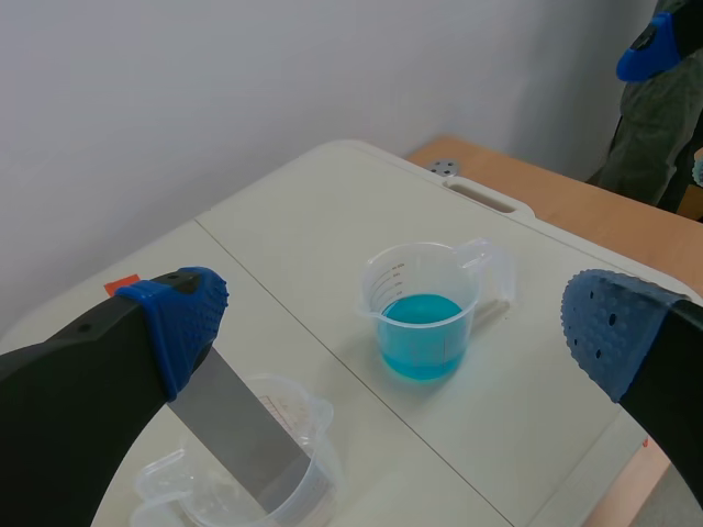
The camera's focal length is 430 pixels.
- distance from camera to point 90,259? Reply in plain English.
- Along the camera's viewing axis, point 90,259 is 0.671 m out.
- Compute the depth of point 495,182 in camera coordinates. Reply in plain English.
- Point 495,182 appears at a camera distance of 0.918 m.
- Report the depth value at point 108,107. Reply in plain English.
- The depth of point 108,107 is 0.593 m.
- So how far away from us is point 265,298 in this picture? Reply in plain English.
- The distance from the camera to point 265,298 comes out to 0.472 m.
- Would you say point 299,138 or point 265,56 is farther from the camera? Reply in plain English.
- Of point 299,138 and point 265,56, the one with the larger depth is point 299,138.
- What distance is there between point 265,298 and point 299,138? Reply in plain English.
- The distance of point 265,298 from point 299,138 is about 0.446 m.
